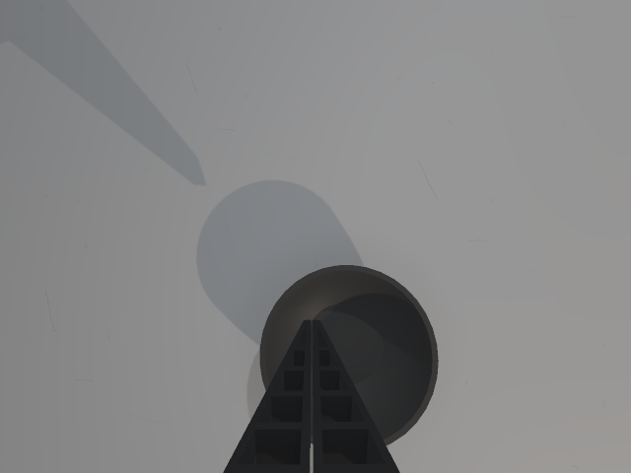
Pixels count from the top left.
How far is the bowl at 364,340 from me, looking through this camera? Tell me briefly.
Around 6.9 inches.
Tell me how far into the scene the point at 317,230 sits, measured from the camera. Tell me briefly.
Around 7.6 inches.
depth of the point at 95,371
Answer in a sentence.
That's 7.2 inches.
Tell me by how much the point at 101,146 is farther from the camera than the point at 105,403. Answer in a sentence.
That's about 1.2 inches.
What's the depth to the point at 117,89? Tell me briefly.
Estimated at 8.5 inches.
